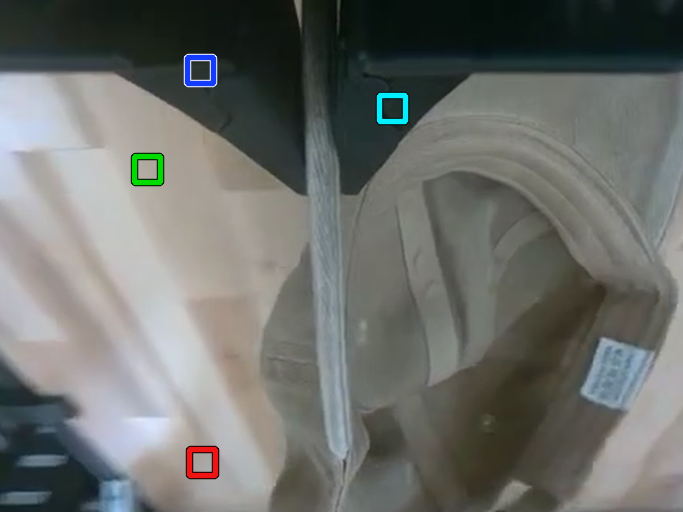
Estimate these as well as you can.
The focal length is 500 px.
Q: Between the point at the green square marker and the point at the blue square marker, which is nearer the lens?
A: The point at the blue square marker, I think.
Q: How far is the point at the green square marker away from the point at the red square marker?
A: 31.5 centimetres
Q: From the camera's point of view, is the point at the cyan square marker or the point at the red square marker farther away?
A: The point at the red square marker is further away.
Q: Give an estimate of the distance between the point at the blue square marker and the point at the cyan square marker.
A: approx 2.5 centimetres
